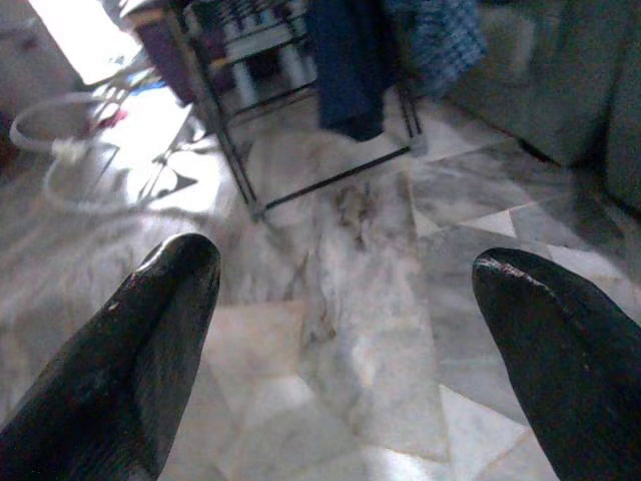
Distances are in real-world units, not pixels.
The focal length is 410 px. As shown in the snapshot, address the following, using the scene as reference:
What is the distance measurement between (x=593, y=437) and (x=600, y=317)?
0.018 metres

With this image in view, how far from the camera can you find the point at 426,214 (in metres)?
1.148

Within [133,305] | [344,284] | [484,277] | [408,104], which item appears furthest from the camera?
[408,104]

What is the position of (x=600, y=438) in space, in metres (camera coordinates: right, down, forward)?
(0.041, 0.030, 0.061)

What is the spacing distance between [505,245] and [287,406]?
2.112 feet

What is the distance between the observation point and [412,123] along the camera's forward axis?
4.197 ft

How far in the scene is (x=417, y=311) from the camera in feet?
3.053

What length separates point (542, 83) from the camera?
102.6 centimetres

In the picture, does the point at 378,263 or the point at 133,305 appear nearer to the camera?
the point at 133,305

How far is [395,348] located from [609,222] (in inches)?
24.20

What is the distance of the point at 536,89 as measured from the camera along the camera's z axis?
105.3cm

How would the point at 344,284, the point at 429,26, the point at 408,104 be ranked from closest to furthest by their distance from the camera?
the point at 429,26 → the point at 344,284 → the point at 408,104

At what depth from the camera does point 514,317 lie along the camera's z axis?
8.5cm

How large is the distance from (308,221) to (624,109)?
80.9 cm

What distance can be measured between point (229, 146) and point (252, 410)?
73.2 cm

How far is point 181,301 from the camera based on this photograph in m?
0.076

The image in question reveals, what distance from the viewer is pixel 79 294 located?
123.1 cm

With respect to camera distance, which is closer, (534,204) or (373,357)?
(373,357)

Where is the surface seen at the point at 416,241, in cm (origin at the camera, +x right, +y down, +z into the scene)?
(24.1, 0.6, 108.6)

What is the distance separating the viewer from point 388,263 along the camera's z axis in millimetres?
1052

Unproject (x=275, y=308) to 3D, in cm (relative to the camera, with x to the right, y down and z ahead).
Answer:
(-12.5, 17.4, 102.4)

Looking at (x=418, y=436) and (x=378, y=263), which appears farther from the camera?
(x=378, y=263)

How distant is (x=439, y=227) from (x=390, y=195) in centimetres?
20.7
